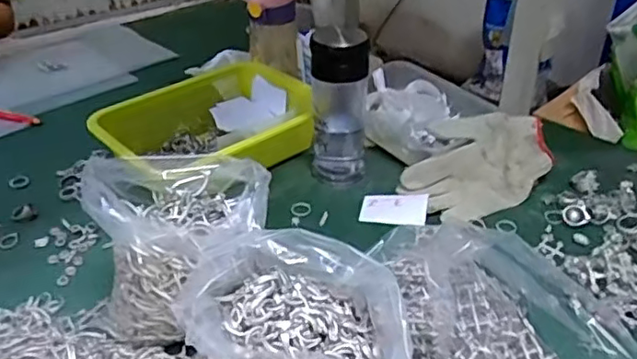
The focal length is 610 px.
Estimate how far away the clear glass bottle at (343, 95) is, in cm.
73.0
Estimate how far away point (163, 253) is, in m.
0.478
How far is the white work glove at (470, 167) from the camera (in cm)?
73.0
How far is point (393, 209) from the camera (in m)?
0.703
